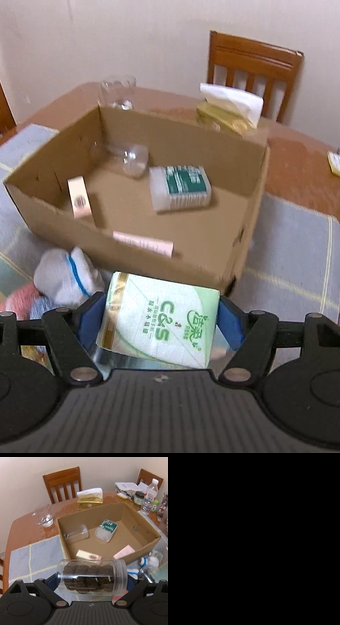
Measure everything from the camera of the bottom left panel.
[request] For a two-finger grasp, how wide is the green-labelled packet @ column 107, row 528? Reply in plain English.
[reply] To fit around the green-labelled packet @ column 107, row 528, the fingers should spread 6.6 centimeters.
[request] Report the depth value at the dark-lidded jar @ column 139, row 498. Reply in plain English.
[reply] The distance from the camera to the dark-lidded jar @ column 139, row 498 is 51.3 centimeters.
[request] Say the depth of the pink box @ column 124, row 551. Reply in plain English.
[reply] Seen from the camera, the pink box @ column 124, row 551 lies at a depth of 33.3 centimeters.
